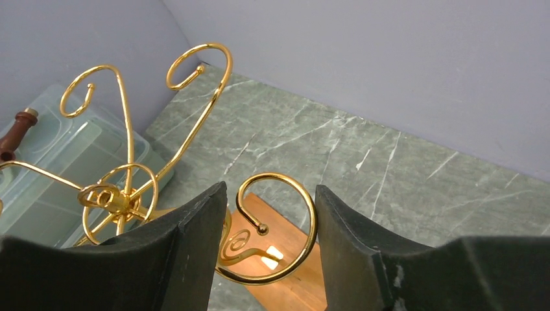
sensor-to-pixel (x=397, y=265) distance (mm):
44
nearer the camera, pixel (x=178, y=262) or pixel (x=471, y=170):
pixel (x=178, y=262)
range to pixel (x=286, y=221) (mm):
457
farthest of pixel (x=440, y=221) and pixel (x=168, y=120):
pixel (x=168, y=120)
distance from camera to pixel (x=98, y=130) (mm):
438
real distance pixel (x=168, y=120) to pixel (x=397, y=265) (mm):
714
